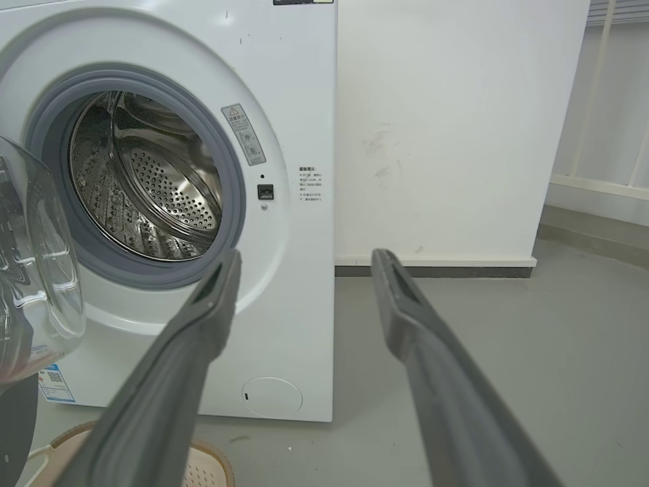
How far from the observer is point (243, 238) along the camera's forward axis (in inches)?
19.80

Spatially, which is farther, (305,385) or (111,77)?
(305,385)

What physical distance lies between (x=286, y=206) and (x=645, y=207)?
5.331 ft

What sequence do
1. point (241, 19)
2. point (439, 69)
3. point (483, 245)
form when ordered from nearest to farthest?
point (241, 19) < point (439, 69) < point (483, 245)

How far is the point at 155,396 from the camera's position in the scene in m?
0.062

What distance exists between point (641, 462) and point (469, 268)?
63.2 centimetres

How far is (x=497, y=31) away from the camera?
0.872 m

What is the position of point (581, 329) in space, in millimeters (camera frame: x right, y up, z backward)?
(698, -233, -946)

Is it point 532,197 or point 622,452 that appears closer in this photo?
point 622,452

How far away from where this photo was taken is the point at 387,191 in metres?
1.053

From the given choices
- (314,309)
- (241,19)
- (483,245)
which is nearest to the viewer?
(241,19)

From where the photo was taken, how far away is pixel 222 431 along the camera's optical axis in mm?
652

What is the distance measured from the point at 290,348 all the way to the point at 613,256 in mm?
1395

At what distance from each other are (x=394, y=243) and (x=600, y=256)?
862 mm

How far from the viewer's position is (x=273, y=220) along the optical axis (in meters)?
0.486

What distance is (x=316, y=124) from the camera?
41.5 centimetres

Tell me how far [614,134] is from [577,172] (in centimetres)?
17.9

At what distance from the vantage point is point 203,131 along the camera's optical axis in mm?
435

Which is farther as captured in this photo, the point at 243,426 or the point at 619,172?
the point at 619,172

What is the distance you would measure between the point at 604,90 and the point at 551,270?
704 millimetres

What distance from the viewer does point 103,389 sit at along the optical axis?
24.85 inches

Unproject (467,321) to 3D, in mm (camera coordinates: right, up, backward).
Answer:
(401, -220, -974)

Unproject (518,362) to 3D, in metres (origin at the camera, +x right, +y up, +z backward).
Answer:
(0.467, -0.287, -0.837)
